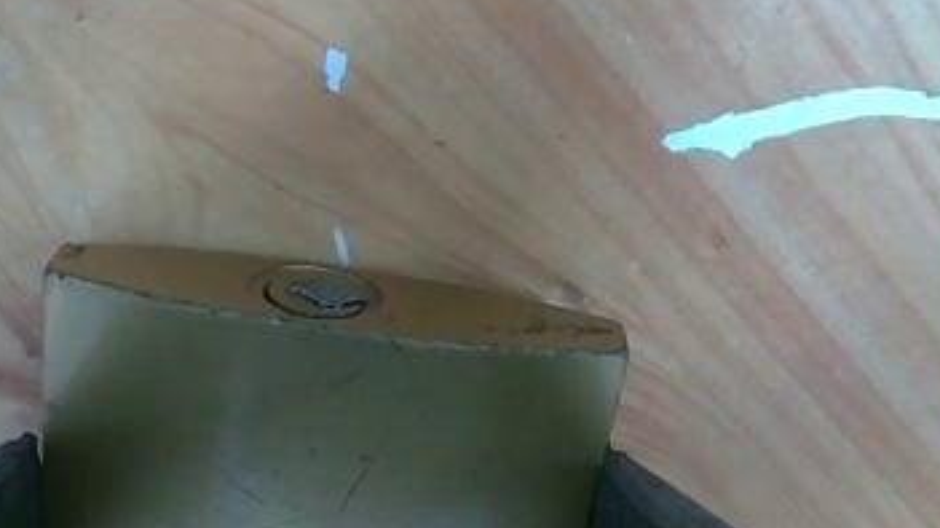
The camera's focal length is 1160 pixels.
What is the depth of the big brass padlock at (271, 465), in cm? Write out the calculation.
Actual span: about 6.4 cm
Edge pixels: (44, 437), (586, 506)
Apparent span = sqrt((586 - 44)^2 + (506 - 437)^2) = 546 px
Depth = focal length * actual span / apparent span = 1160 * 6.4 / 546 = 13.6 cm
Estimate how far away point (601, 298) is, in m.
0.141
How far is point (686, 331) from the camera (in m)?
0.142
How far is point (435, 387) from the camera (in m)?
0.127
